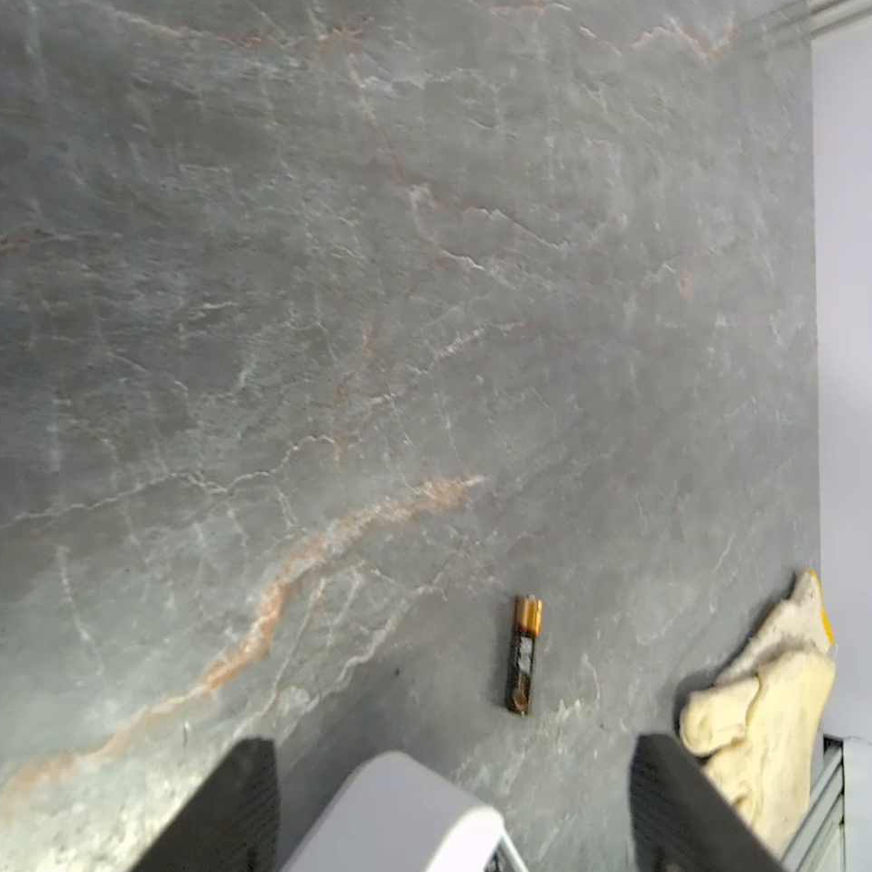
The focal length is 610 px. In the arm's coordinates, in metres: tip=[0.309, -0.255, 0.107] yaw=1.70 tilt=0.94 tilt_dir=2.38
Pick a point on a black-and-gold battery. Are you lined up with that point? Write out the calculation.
Black-and-gold battery: at (527, 611)
Spot straight below the gripper: (187, 656)
Offset right in the image ≈ 0.136 m
Offset up in the image ≈ -0.009 m, ignoring height (the point only appears above the landing spot because of the viewpoint)
Image right, in the arm's axes = (cos(yaw), sin(yaw)) = (cos(1.70), sin(1.70)) = (-0.129, 0.992)
Image up, in the arm's axes = (-sin(yaw), cos(yaw)) = (-0.992, -0.129)
Move = offset right * image right + offset up * image up = 0.136 * (-0.129, 0.992) + (-0.009) * (-0.992, -0.129) = (-0.009, 0.136) m
Goal = tip + move = (0.309, -0.255) + (-0.009, 0.136) = (0.300, -0.119) m
Distance to move = sqrt((-0.009)^2 + 0.136^2) = 0.136 m
Lined up (within 0.02 m)? 0.136 >= 0.02, so no
